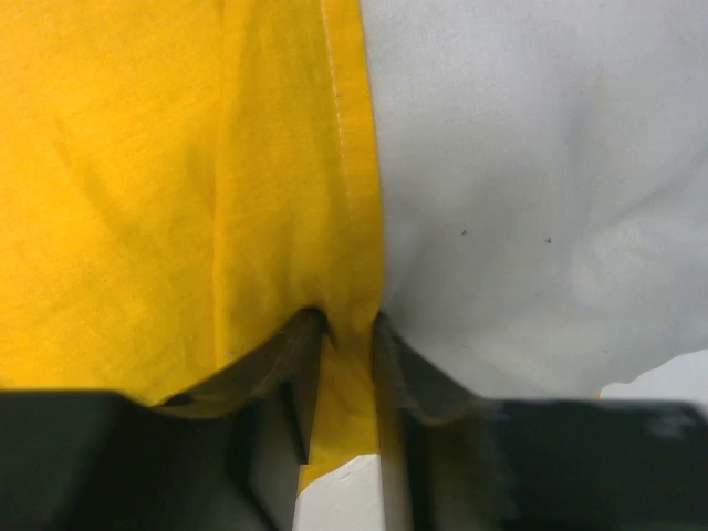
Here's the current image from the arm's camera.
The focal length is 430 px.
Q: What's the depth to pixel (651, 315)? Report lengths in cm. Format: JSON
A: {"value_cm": 14.7}
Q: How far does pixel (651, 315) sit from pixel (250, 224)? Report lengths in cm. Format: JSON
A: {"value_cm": 13.6}
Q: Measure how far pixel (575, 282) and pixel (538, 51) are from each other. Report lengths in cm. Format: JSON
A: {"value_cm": 7.1}
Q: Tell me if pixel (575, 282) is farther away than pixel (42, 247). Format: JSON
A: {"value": true}
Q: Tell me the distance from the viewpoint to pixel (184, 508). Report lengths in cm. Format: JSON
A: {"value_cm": 4.9}
